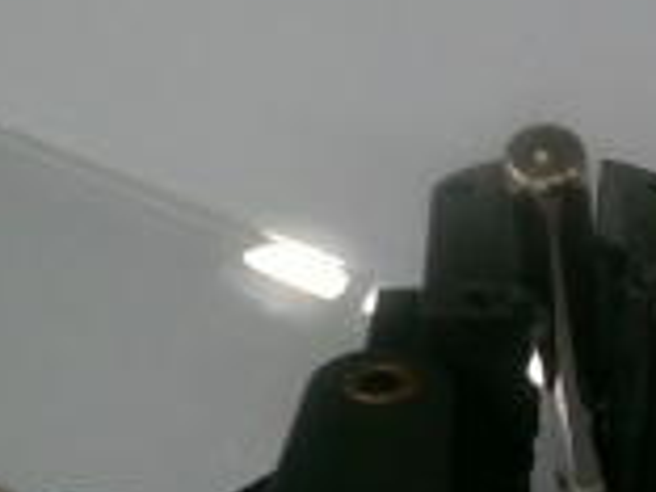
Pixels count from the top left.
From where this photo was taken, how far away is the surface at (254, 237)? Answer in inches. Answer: 6.3 in.
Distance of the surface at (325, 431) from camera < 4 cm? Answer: No.
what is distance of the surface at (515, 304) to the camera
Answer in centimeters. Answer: 7.8 cm.
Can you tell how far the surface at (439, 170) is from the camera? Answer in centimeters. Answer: 15.7 cm.
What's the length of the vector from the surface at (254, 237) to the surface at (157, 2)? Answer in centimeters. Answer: 7.4 cm.
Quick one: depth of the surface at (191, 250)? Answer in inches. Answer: 6.4 in.
